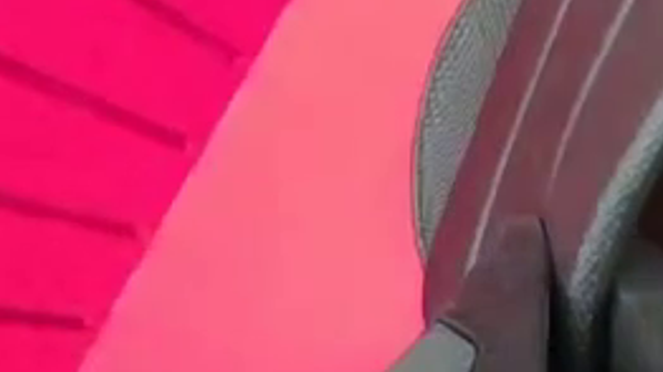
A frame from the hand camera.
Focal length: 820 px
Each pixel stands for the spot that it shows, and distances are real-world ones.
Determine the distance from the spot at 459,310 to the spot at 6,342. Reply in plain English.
Taking depth into account, the spot at 459,310 and the spot at 6,342 are 19.6 cm apart.
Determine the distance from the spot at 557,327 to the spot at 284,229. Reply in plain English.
Taking depth into account, the spot at 557,327 and the spot at 284,229 are 16.8 cm apart.
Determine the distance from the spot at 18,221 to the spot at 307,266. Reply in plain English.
Taking depth into account, the spot at 18,221 and the spot at 307,266 are 7.5 cm apart.
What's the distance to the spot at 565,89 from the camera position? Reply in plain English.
The range from the camera to the spot at 565,89 is 10.8 cm.
